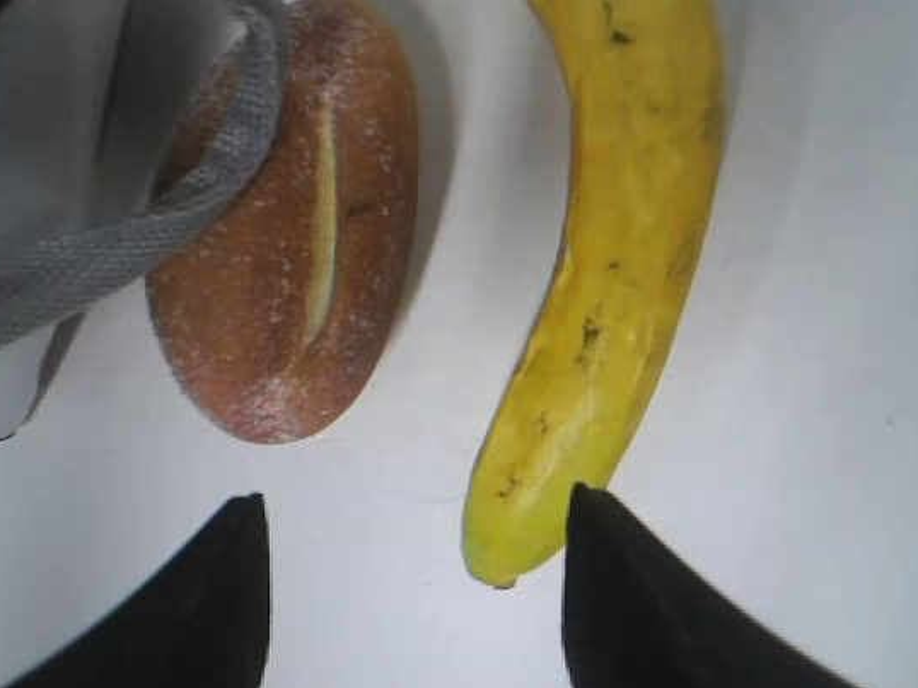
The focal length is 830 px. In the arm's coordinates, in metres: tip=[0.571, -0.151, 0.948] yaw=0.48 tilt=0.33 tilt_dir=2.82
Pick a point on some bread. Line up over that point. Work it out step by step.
Bread: pixel (299, 236)
Going straight down, the gripper lands at: (507, 379)
Offset right in the image ≈ -0.050 m
Offset up in the image ≈ 0.042 m
Image right, in the arm's axes = (cos(yaw), sin(yaw)) = (cos(0.48), sin(0.48)) = (0.887, 0.462)
Image up, in the arm's axes = (-sin(yaw), cos(yaw)) = (-0.462, 0.887)
Move = offset right × image right + offset up × image up = -0.050 × (0.887, 0.462) + 0.042 × (-0.462, 0.887) = (-0.064, 0.014) m
Goal = tip + move = (0.571, -0.151) + (-0.064, 0.014) = (0.507, -0.137) m
Length of the move = √((-0.064)² + 0.014²) = 0.066 m
Lined up before the move (within 0.02 m)? 0.066 ≥ 0.02, so no
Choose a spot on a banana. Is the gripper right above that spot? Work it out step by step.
Banana: pixel (623, 256)
Going straight down, the gripper lands at: (507, 379)
Offset right in the image ≈ 0.031 m
Offset up in the image ≈ 0.037 m
Image right, in the arm's axes = (cos(yaw), sin(yaw)) = (cos(0.48), sin(0.48)) = (0.887, 0.462)
Image up, in the arm's axes = (-sin(yaw), cos(yaw)) = (-0.462, 0.887)
Move = offset right × image right + offset up × image up = 0.031 × (0.887, 0.462) + 0.037 × (-0.462, 0.887) = (0.010, 0.047) m
Goal = tip + move = (0.571, -0.151) + (0.010, 0.047) = (0.581, -0.104) m
Length of the move = √(0.010² + 0.047²) = 0.048 m
Lined up (within 0.02 m)? 0.048 ≥ 0.02, so no
